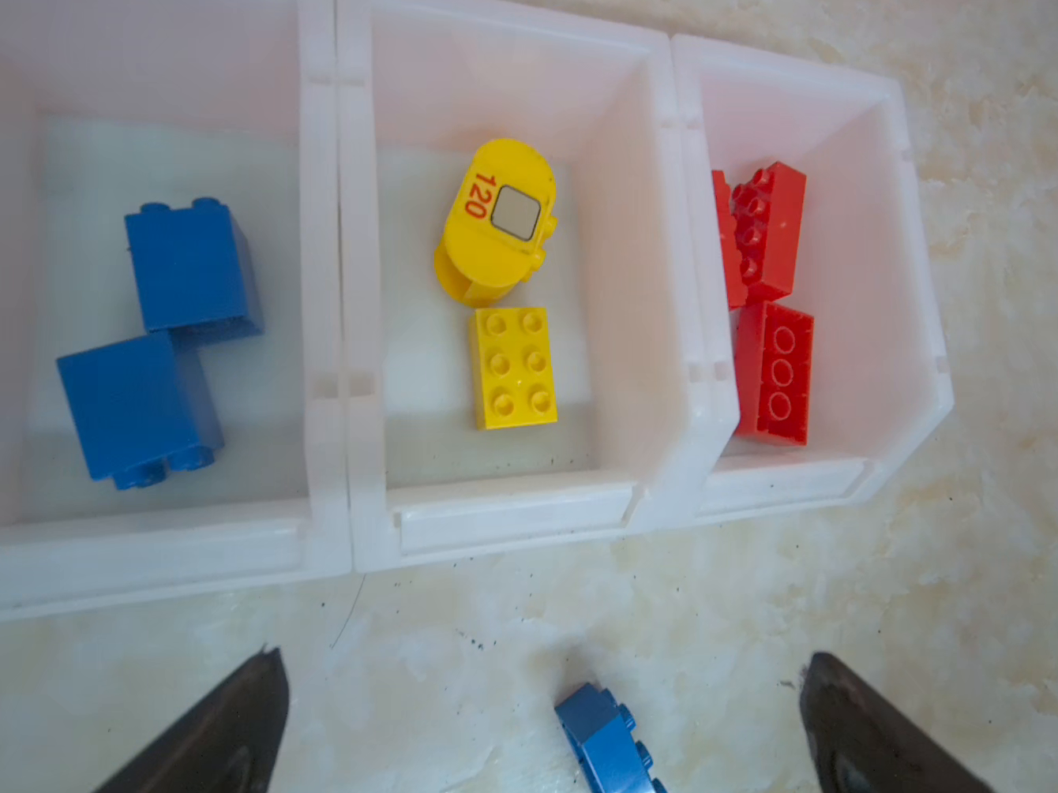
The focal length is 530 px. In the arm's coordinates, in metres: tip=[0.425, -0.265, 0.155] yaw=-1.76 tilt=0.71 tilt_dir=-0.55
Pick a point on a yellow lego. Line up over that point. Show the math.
Yellow lego: pixel (513, 357)
Going straight down, the gripper lands at: (440, 567)
Error right in the picture ≈ 0.025 m
Error up in the picture ≈ 0.081 m
Picture right, in the arm's axes = (cos(yaw), sin(yaw)) = (cos(-1.76), sin(-1.76)) = (-0.188, -0.982)
Picture up, in the arm's axes = (-sin(yaw), cos(yaw)) = (0.982, -0.188)
Move = error right × picture right + error up × picture up = 0.025 × (-0.188, -0.982) + 0.081 × (0.982, -0.188) = (0.075, -0.040) m
Goal = tip + move = (0.425, -0.265) + (0.075, -0.040) = (0.500, -0.305) m
Distance to move = √(0.075² + (-0.040)²) = 0.085 m
Already lined up (within 0.02 m)? 0.085 ≥ 0.02, so no
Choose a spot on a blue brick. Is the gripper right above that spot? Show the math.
Blue brick: pixel (192, 264)
Going straight down, the gripper lands at: (440, 567)
Error right in the picture ≈ -0.093 m
Error up in the picture ≈ 0.102 m
Picture right, in the arm's axes = (cos(yaw), sin(yaw)) = (cos(-1.76), sin(-1.76)) = (-0.188, -0.982)
Picture up, in the arm's axes = (-sin(yaw), cos(yaw)) = (0.982, -0.188)
Move = error right × picture right + error up × picture up = -0.093 × (-0.188, -0.982) + 0.102 × (0.982, -0.188) = (0.118, 0.072) m
Goal = tip + move = (0.425, -0.265) + (0.118, 0.072) = (0.543, -0.193) m
Distance to move = √(0.118² + 0.072²) = 0.138 m
Lined up (within 0.02 m)? 0.138 ≥ 0.02, so no
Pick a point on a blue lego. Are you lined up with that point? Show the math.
Blue lego: pixel (597, 722)
Going straight down, the gripper lands at: (440, 567)
Error right in the picture ≈ 0.059 m
Error up in the picture ≈ -0.055 m
Picture right, in the arm's axes = (cos(yaw), sin(yaw)) = (cos(-1.76), sin(-1.76)) = (-0.188, -0.982)
Picture up, in the arm's axes = (-sin(yaw), cos(yaw)) = (0.982, -0.188)
Move = error right × picture right + error up × picture up = 0.059 × (-0.188, -0.982) + (-0.055) × (0.982, -0.188) = (-0.065, -0.048) m
Goal = tip + move = (0.425, -0.265) + (-0.065, -0.048) = (0.360, -0.313) m
Distance to move = √((-0.065)² + (-0.048)²) = 0.081 m
Lined up (within 0.02 m)? 0.081 ≥ 0.02, so no
